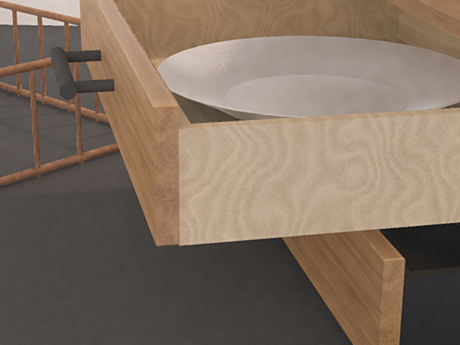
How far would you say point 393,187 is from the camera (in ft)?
1.794

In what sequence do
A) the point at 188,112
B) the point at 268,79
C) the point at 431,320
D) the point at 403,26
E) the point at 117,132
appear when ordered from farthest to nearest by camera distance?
the point at 403,26, the point at 268,79, the point at 188,112, the point at 117,132, the point at 431,320

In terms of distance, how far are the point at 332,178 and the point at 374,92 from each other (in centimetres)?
25.6

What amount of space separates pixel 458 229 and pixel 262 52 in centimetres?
22.0

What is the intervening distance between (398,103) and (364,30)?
8.95 inches

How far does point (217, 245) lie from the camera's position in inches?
31.35

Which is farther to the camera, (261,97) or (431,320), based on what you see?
(261,97)

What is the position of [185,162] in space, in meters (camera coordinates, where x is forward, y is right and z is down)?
(0.517, -0.022, -0.005)

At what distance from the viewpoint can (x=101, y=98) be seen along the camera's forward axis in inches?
30.10

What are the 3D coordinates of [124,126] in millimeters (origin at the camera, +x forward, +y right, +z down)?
(629, -63, -28)

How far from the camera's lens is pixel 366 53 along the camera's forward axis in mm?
841

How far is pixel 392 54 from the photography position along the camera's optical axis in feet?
2.727

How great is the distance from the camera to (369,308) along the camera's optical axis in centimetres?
58.8

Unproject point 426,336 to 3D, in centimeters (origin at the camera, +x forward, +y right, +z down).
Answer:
(58.3, 11.0, 9.2)

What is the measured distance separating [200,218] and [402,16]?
0.492m

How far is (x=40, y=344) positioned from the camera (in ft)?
2.139

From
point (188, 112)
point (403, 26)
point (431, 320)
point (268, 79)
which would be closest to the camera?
point (431, 320)

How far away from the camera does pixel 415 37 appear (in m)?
0.930

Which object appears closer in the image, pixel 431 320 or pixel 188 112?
pixel 431 320

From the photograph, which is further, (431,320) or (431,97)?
(431,97)

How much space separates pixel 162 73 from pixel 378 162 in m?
0.253

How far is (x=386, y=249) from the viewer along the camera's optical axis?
22.45 inches

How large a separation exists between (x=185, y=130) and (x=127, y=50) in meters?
0.114
